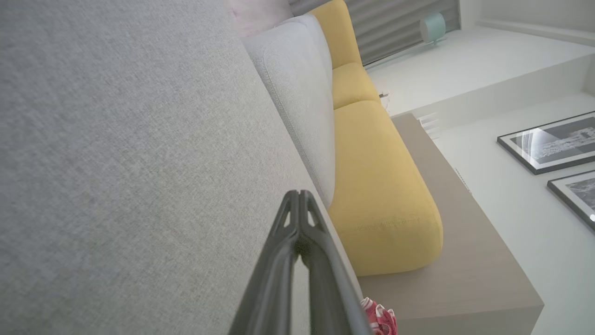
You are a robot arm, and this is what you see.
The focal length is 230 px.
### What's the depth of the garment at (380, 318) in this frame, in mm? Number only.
500

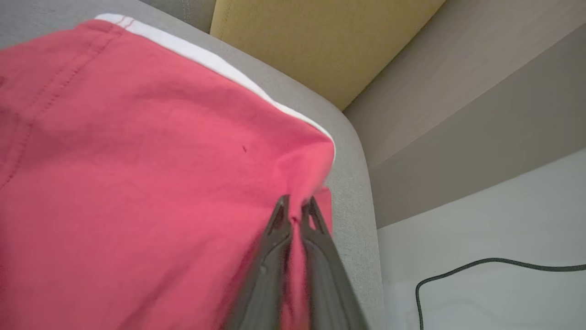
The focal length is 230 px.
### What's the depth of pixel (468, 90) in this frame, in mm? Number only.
273

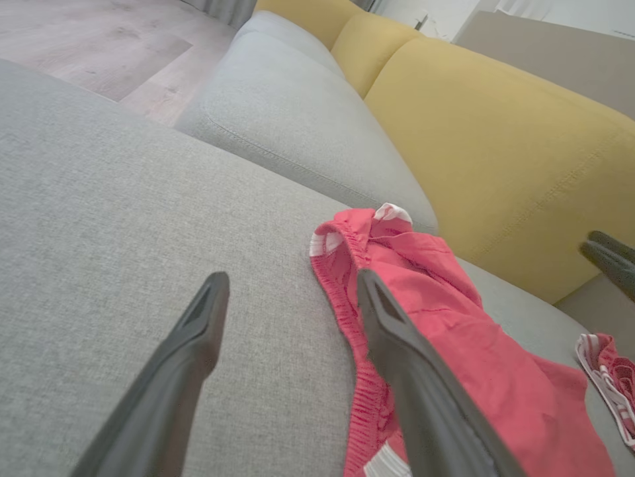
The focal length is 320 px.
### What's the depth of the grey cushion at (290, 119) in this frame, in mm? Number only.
616

